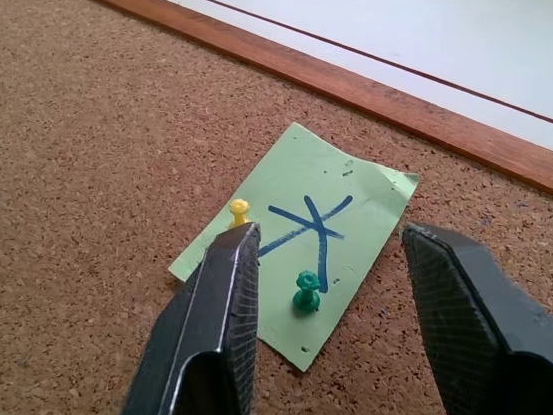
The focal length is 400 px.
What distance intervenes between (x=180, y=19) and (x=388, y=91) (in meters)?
0.117

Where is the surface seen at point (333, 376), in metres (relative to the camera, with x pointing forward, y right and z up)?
(0.110, 0.016, -0.048)

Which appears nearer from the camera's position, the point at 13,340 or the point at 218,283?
the point at 218,283

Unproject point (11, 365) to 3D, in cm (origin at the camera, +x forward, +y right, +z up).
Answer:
(11.3, -7.8, -4.6)

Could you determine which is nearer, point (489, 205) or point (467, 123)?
point (489, 205)

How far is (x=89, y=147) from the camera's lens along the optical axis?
160 mm

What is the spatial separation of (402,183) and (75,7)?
0.685ft

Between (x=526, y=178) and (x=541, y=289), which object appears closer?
(x=541, y=289)

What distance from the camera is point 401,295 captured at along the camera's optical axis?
0.122m

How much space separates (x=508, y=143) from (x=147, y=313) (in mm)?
148

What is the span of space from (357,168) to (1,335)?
0.429 feet

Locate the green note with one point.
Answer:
(297, 263)

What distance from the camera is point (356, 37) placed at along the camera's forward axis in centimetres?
20.9

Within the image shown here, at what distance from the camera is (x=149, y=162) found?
0.155m

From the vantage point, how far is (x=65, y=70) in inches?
7.48

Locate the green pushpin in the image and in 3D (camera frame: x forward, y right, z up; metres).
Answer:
(306, 290), at (0.116, 0.009, -0.025)

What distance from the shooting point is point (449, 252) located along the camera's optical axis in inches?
3.11

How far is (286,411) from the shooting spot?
105 millimetres

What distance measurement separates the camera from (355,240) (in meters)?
0.133
